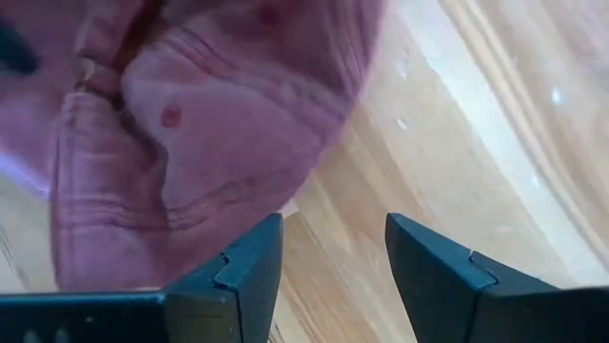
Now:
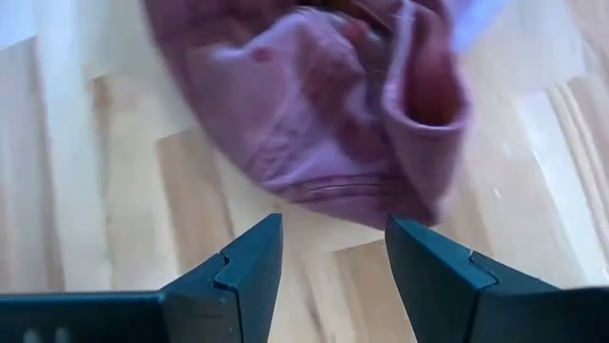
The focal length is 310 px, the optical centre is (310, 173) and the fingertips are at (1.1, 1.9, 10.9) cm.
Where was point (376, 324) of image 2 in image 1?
[313, 303]
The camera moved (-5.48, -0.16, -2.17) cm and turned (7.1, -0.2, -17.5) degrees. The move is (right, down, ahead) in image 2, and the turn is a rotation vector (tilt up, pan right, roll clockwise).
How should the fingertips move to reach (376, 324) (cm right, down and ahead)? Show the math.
In image 1: (313, 303)
Lens distortion: small
With the camera's turn undone = (313, 303) rotated by (-7.1, 0.2, 17.5) degrees = (267, 345)
Shift in x = 267 − 376 = -109 px
Pixels from centre = 267 − 310 = -43 px
Depth = (focal length × move right − pixels from centre × move ahead) / shift = (310 × (-5.48) − (-43) × (-2.17)) / (-109) = (-1698.8 − 93.31) / (-109) = -1792.11 / (-109) = 16.4 cm
Right of the camera = (x − centre x) × depth / focal length = (376 − 310) × 16.4 / 310 = 3.5 cm
Down from the camera = (y − centre y) × depth / focal length = (324 − 173) × 16.4 / 310 = 8.0 cm
From the fingertips = (right, down, depth) − fingertips = (3.5, 8.0, 16.4) − (1.1, 1.9, 10.9) = (2.4, 6.1, 5.5) cm
Between the fingers? no
